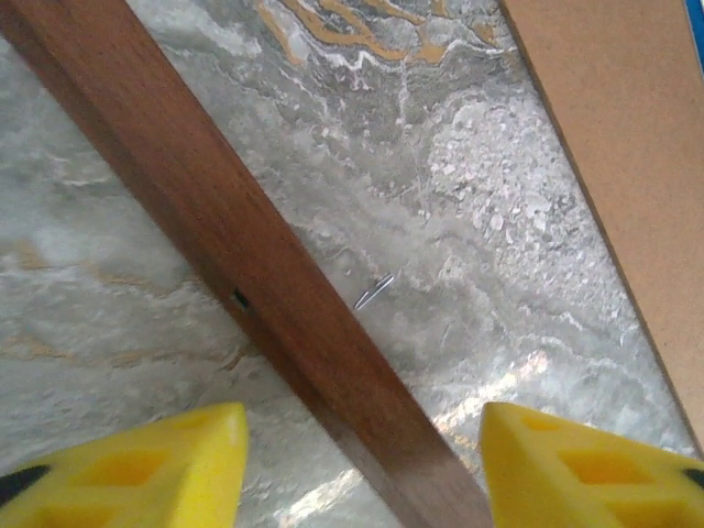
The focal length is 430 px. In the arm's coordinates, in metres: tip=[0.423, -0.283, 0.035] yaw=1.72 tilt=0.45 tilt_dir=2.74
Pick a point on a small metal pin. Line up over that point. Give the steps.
Small metal pin: at (374, 290)
Going straight down, the gripper lands at: (355, 412)
Error right in the image: about 0.006 m
Error up in the image: about 0.028 m
Image right, in the arm's axes = (cos(yaw), sin(yaw)) = (cos(1.72), sin(1.72)) = (-0.149, 0.989)
Image up, in the arm's axes = (-sin(yaw), cos(yaw)) = (-0.989, -0.149)
Move = error right * image right + error up * image up = 0.006 * (-0.149, 0.989) + 0.028 * (-0.989, -0.149) = (-0.029, 0.002) m
Target = tip + move = (0.423, -0.283) + (-0.029, 0.002) = (0.394, -0.281) m
Length of the move = sqrt((-0.029)^2 + 0.002^2) = 0.029 m
Lined up before moving (within 0.02 m)? 0.029 >= 0.02, so no
